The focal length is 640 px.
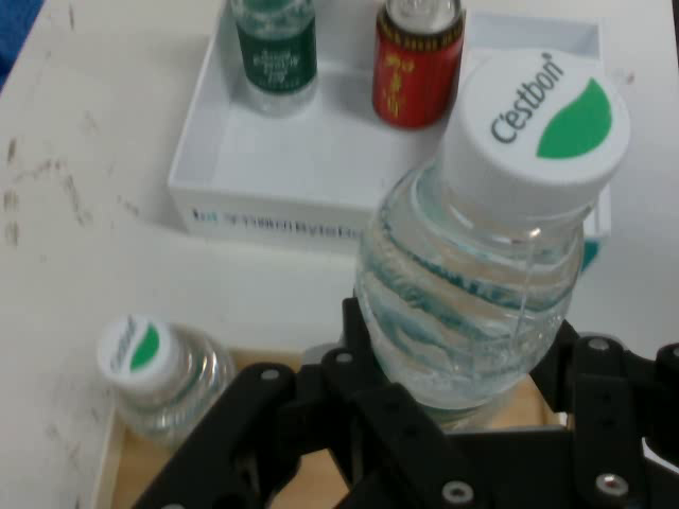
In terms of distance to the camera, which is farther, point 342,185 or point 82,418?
point 342,185

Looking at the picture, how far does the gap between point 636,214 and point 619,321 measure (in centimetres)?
9.7

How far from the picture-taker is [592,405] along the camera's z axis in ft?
0.374

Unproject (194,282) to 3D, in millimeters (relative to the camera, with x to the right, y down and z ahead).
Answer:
(-110, 22, 486)

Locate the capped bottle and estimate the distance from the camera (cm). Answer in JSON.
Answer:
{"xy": [477, 308], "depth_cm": 14.0}

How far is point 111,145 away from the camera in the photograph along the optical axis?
54.1cm

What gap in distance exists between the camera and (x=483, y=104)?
114 mm

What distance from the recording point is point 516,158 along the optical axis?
10.9 cm

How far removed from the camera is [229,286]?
19.10 inches

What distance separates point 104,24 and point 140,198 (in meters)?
0.195

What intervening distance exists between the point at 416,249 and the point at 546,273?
0.090ft

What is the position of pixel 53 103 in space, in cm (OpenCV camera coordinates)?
(-24.7, -13.0, 55.9)

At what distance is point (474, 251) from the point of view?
131 mm

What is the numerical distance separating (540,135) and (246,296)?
389mm

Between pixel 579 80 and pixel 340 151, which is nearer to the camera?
pixel 579 80

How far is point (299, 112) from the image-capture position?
1.802 ft

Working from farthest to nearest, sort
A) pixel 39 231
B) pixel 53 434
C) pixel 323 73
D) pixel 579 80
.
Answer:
pixel 323 73 > pixel 39 231 > pixel 53 434 > pixel 579 80

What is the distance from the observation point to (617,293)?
1.592 feet
